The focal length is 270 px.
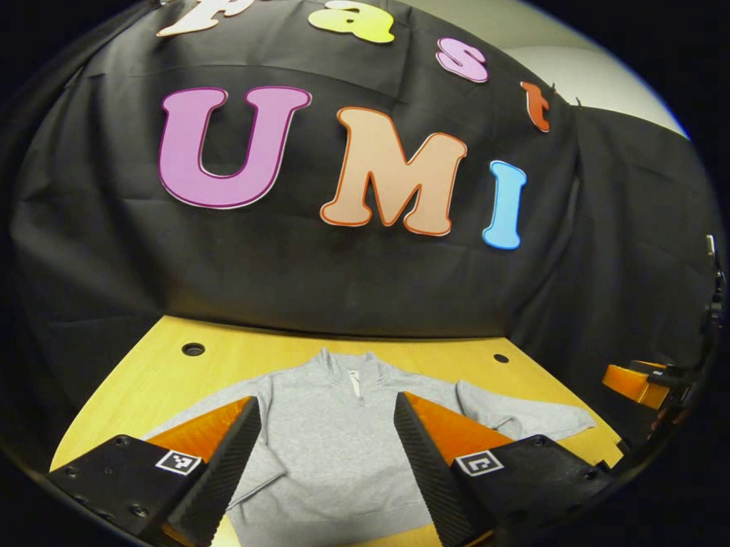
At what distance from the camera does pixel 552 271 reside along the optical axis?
2.607ft

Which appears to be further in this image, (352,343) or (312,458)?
(352,343)

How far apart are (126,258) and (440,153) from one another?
768 mm

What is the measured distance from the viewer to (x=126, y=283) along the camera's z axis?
432 mm

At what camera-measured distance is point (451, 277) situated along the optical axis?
66.3cm

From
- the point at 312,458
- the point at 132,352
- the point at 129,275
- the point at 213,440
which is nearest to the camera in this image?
the point at 213,440

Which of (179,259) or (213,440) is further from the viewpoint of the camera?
(179,259)

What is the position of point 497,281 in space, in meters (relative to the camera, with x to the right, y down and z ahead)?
(0.391, 0.022, 0.716)

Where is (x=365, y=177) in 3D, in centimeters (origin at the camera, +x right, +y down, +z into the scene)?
(0.4, -22.5, 51.8)

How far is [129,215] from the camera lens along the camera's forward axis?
393mm

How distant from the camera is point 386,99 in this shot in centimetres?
47.3

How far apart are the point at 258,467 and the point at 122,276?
0.54 m

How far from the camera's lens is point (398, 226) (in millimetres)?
578

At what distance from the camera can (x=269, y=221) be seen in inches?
19.57

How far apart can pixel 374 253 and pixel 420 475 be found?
20.54 inches

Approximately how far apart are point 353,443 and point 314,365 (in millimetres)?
197

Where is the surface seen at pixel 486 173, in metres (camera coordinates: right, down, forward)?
(0.323, -0.293, 0.601)

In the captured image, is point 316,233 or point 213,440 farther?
point 316,233

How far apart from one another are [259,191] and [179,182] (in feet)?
0.57

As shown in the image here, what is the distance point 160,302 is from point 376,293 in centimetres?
52.5

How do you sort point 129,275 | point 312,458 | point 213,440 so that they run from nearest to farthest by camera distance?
point 213,440 → point 312,458 → point 129,275

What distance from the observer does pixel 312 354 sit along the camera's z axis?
1.782 ft

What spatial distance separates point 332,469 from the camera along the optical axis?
0.27 metres
